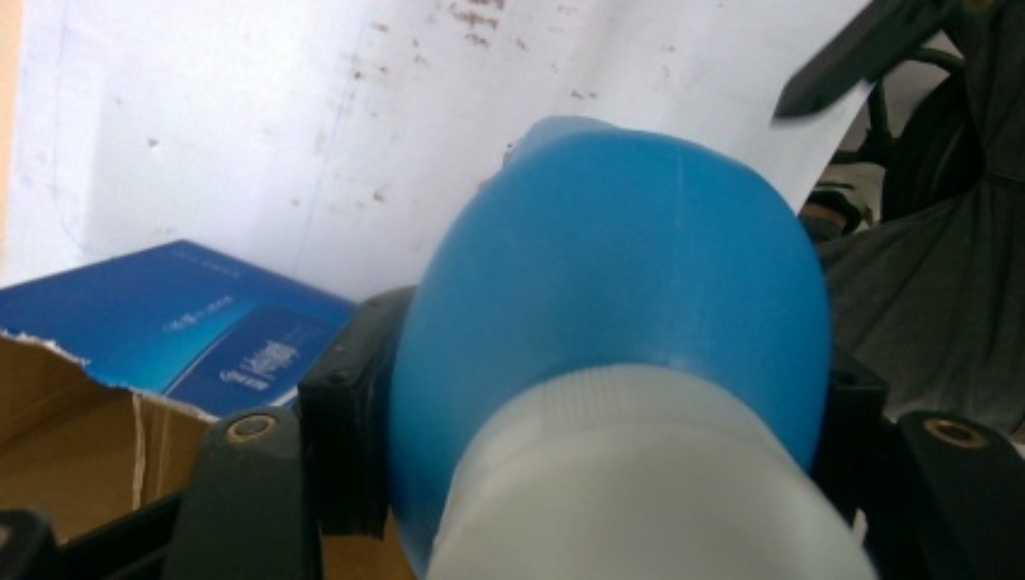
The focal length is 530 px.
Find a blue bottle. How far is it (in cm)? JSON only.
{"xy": [624, 257], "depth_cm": 7.5}
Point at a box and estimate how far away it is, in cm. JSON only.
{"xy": [160, 339], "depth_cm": 25.5}
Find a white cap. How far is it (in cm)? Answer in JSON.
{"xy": [627, 479], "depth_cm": 5.1}
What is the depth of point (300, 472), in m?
0.065
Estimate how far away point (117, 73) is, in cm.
33.7
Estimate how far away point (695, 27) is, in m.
0.309
